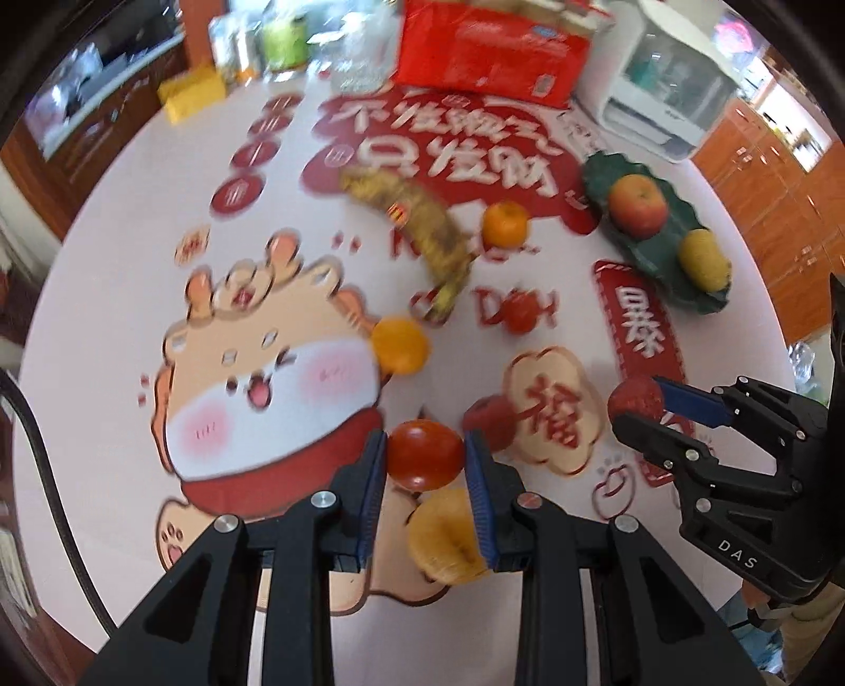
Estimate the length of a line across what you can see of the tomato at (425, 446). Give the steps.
Real span ≈ 2.8 cm
Edge pixels: (425, 419), (425, 491)
Span in the image = 491 - 419 = 72 px
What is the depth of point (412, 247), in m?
0.239
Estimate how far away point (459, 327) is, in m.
0.220
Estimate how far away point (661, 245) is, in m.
0.281
